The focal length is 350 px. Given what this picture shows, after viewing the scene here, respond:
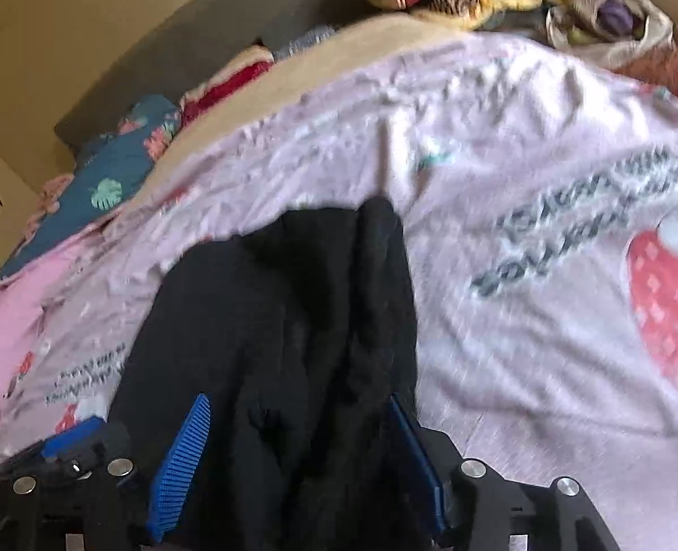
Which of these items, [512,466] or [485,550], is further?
[512,466]

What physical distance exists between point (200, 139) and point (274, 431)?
105.1cm

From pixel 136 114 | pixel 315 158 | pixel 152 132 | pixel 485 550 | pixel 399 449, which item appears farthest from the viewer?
pixel 136 114

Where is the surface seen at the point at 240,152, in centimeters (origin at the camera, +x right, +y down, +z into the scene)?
(-16.3, -21.4, 55.5)

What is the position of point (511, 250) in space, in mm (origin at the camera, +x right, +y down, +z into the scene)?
(104, -17, 190)

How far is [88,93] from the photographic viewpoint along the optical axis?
1.54m

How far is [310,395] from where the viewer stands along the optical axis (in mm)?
142

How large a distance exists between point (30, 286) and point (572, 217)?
1.09 meters

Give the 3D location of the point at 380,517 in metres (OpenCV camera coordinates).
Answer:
(0.019, 0.091, 0.108)

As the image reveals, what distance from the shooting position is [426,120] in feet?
1.15

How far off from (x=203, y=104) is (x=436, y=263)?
1588 mm

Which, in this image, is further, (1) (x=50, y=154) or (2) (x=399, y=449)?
(1) (x=50, y=154)

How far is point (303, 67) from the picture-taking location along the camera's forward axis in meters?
0.99

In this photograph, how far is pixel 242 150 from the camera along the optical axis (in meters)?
0.56

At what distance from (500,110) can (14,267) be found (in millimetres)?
1169

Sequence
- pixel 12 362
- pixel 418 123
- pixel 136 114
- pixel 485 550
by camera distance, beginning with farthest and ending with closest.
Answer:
pixel 136 114 > pixel 12 362 > pixel 418 123 > pixel 485 550

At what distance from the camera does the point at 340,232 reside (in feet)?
0.62

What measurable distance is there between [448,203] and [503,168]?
5.6 centimetres

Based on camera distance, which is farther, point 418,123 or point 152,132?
point 152,132

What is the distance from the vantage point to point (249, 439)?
0.423 feet

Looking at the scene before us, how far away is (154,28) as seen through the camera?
1427mm

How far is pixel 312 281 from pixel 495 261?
0.11 metres

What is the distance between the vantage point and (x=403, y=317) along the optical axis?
6.48 inches
